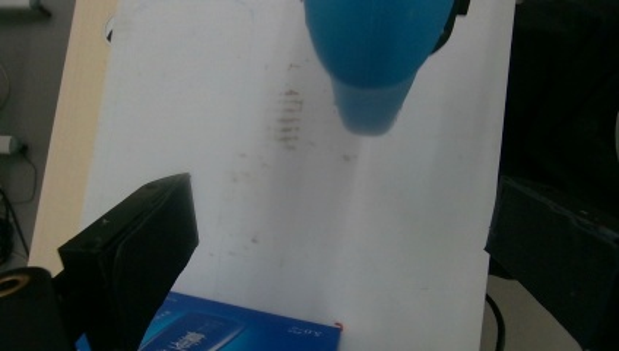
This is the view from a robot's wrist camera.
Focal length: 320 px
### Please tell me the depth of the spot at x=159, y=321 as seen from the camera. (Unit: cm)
roughly 29.9 cm

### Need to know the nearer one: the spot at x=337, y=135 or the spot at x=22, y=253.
the spot at x=337, y=135

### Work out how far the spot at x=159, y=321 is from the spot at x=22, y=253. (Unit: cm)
roughly 131.3 cm

